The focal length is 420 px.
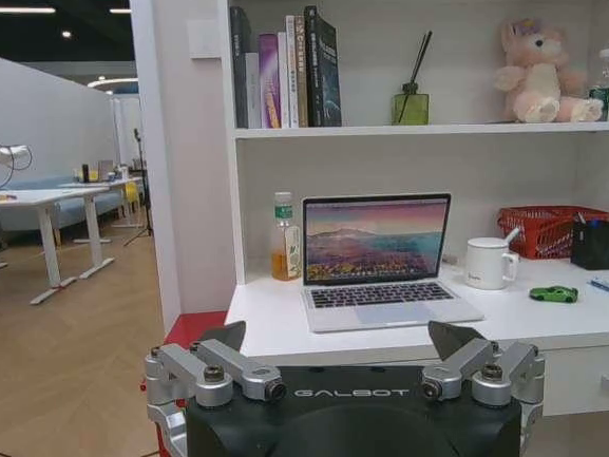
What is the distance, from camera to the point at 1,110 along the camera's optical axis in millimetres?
4635

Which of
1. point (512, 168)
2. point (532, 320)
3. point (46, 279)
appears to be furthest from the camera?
point (46, 279)

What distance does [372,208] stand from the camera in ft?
2.67

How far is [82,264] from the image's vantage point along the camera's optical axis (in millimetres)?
4015

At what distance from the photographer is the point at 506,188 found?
3.877ft

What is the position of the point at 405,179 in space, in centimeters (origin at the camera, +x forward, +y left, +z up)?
(116.1, -28.5, 13.6)

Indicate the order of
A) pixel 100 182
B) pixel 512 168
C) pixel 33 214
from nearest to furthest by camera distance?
pixel 512 168 < pixel 33 214 < pixel 100 182

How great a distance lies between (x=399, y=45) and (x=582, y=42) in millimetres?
508

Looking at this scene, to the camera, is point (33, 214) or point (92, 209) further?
point (33, 214)

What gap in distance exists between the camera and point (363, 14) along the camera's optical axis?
1.07 m

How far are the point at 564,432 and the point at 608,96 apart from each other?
1012mm

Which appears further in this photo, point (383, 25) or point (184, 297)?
point (184, 297)

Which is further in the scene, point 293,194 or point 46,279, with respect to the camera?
point 46,279

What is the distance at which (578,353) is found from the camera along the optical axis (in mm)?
656

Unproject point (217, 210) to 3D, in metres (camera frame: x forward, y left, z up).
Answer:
(1.153, 0.237, 0.049)

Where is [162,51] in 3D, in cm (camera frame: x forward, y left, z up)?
(106.9, 36.1, 45.0)

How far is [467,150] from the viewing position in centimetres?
115.3

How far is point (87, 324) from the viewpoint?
8.672 ft

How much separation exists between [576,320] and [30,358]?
8.324 ft

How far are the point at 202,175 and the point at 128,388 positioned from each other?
1284 millimetres

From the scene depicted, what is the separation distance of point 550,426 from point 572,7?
4.043 feet

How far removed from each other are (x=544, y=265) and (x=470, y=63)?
0.56 meters

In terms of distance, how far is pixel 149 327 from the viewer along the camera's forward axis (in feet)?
8.41
